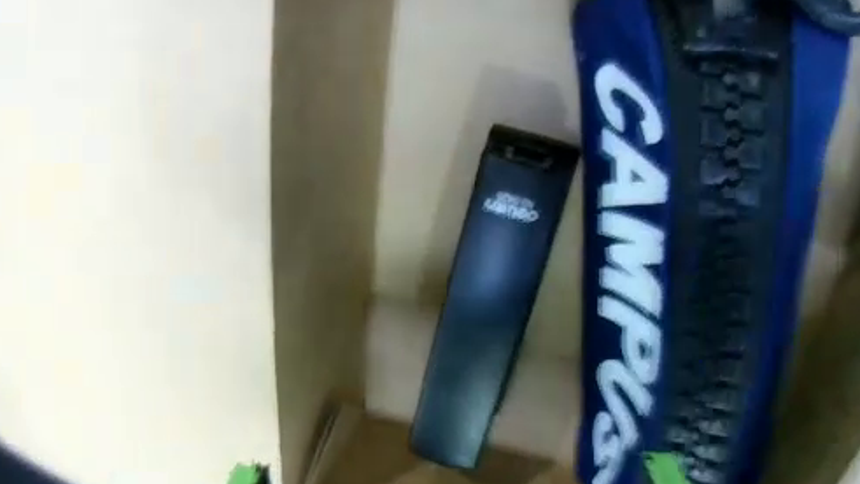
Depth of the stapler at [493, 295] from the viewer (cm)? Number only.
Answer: 21.4
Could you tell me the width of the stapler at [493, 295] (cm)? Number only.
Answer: 3.0
